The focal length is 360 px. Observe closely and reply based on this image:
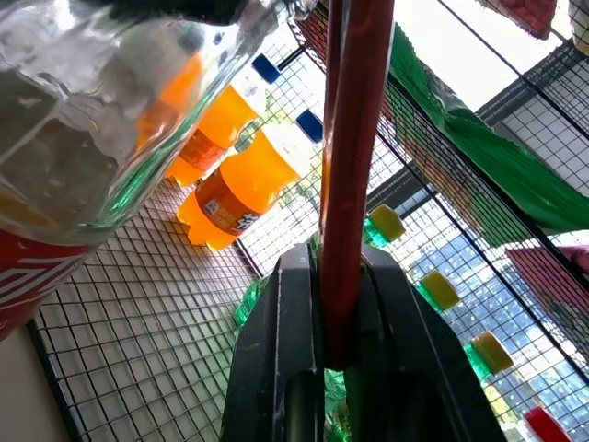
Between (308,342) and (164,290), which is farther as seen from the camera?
(164,290)

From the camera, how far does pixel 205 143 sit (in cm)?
31.2

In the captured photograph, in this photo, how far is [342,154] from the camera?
0.198 feet

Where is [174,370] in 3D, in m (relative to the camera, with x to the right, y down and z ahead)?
(-0.071, 0.092, 0.221)

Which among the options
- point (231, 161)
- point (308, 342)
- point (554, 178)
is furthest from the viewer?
point (231, 161)

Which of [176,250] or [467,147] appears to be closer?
[467,147]

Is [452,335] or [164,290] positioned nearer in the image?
[452,335]

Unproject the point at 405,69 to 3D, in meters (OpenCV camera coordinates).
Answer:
(0.053, -0.070, 0.168)

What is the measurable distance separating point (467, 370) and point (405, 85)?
0.467 ft

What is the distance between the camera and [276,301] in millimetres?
70

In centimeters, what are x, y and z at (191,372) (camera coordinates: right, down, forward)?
(-6.3, 9.8, 23.2)

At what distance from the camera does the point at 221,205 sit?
325 mm

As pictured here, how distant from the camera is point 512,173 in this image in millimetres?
157

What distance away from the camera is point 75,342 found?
0.18 metres

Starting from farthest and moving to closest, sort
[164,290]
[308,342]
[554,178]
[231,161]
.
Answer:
[231,161] → [164,290] → [554,178] → [308,342]

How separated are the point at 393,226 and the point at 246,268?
0.615ft

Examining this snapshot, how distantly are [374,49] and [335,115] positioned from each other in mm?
11

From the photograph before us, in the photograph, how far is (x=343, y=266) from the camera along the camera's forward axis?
65mm

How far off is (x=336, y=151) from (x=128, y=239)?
24.4 centimetres

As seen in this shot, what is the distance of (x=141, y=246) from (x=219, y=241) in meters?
0.09

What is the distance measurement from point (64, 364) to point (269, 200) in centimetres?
21.0

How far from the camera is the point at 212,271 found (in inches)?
13.41

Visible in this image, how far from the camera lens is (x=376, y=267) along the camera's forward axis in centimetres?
7.6
